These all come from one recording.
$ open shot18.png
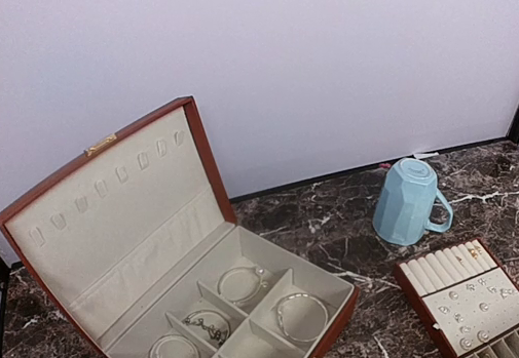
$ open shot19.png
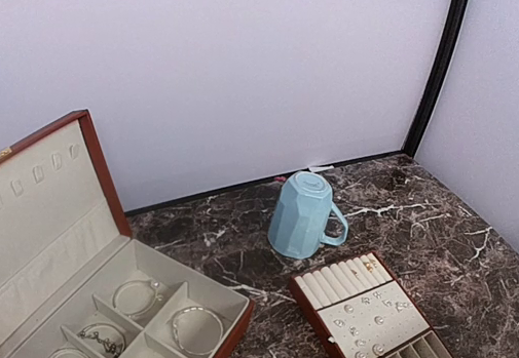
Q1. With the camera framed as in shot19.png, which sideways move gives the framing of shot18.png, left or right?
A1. Left

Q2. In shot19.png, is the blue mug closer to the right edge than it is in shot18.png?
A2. No

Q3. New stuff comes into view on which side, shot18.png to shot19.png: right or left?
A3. Right

